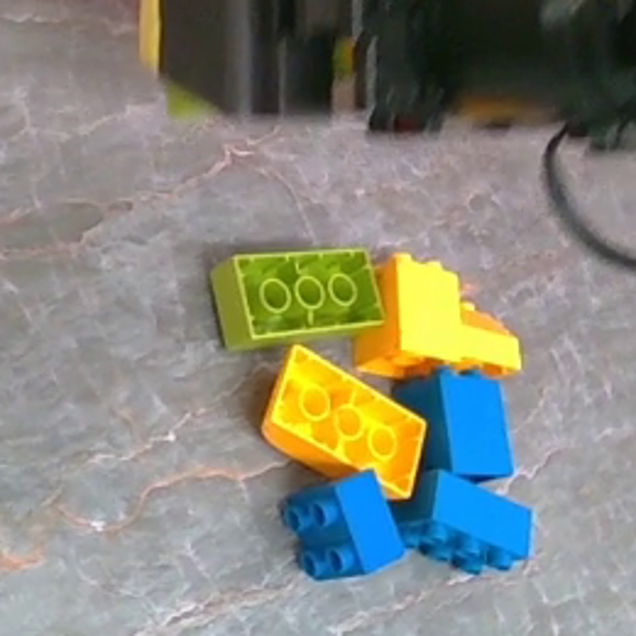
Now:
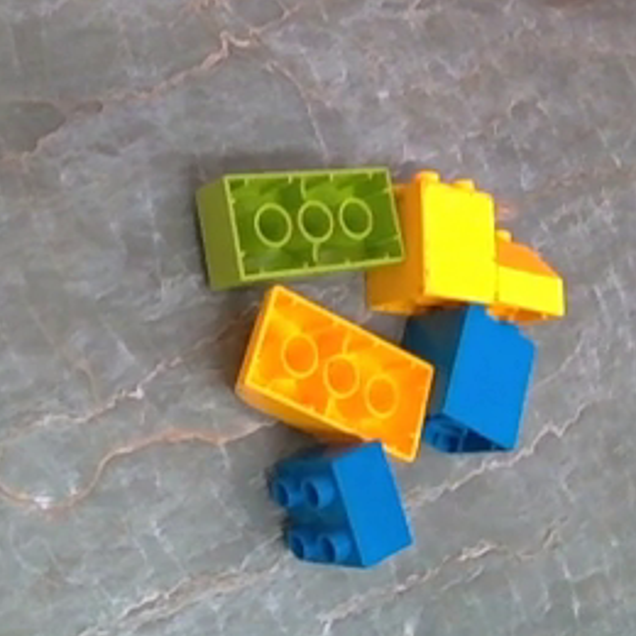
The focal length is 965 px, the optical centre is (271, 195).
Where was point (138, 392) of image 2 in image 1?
[170, 436]
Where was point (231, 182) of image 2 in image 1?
[239, 260]
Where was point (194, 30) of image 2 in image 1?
[203, 143]
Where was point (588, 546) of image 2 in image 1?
[562, 575]
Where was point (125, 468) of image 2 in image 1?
[163, 499]
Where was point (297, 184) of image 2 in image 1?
[292, 262]
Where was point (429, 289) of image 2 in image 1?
[404, 347]
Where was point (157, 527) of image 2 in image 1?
[191, 548]
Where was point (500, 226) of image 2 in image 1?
[465, 298]
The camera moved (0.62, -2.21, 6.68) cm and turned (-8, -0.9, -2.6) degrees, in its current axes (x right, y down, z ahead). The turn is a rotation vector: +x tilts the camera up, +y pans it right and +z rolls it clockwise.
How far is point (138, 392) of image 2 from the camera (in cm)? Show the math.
Same point in image 1: (170, 436)
Lens distortion: small
Without the rotation = (170, 436) rotated by (8, 0.9, 2.6) degrees = (180, 292)
Shift in y = 292 − 392 = -100 px
Pixels from centre = 292 − 195 = 97 px
Depth = (focal length × move down − pixels from centre × move ahead) / shift = (965 × (-2.21) − 97 × 6.68) / (-100) = (-2132.65 − 647.96) / (-100) = -2780.61 / (-100) = 27.8 cm
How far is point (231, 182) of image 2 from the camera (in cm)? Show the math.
Same point in image 1: (239, 260)
Lens distortion: small
Without the rotation = (239, 260) rotated by (8, 0.9, 2.6) degrees = (254, 124)
Shift in y = 124 − 182 = -58 px
Pixels from centre = 124 − 195 = -71 px
Depth = (focal length × move down − pixels from centre × move ahead) / shift = (965 × (-2.21) − (-71) × 6.68) / (-58) = (-2132.65 − (-474.28)) / (-58) = -1658.37 / (-58) = 28.6 cm
